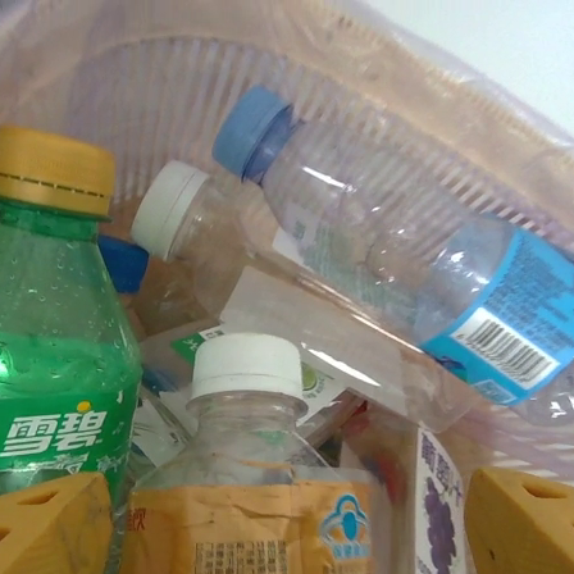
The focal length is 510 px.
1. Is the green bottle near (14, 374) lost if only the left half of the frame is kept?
no
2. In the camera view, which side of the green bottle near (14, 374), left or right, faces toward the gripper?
right
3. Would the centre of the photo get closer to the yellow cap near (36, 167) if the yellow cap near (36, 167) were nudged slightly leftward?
no
